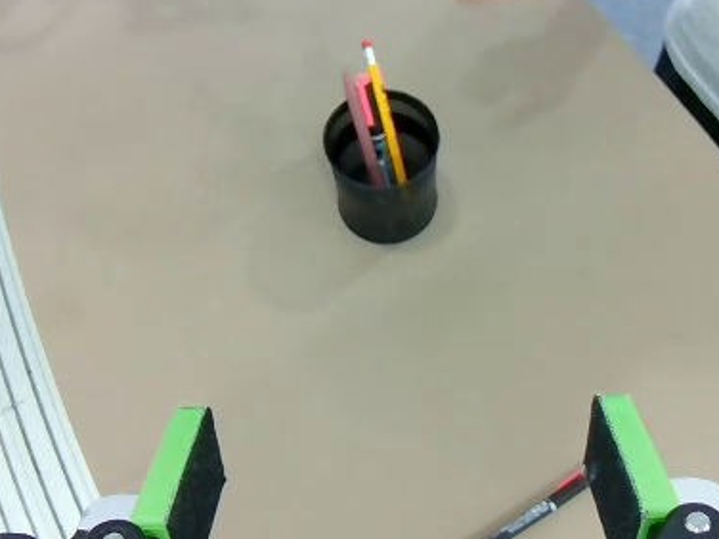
Please identify which of the orange pencil at (383, 109) and the spot at pixel (584, 29) is nearest the camera. The orange pencil at (383, 109).
how far away is the spot at pixel (138, 94) from the camera in this shot 0.635 m.
What is the distance between the camera and the spot at pixel (605, 216)? 0.551 m.
What's the distance between the spot at pixel (257, 299) and the orange pencil at (383, 109)? 0.181 m.
what depth is the spot at pixel (402, 268) at 0.550 m.
How much distance separates the camera from the spot at pixel (450, 358)? 0.521 m.
Depth reading at the spot at pixel (398, 486)? 0.490 m.
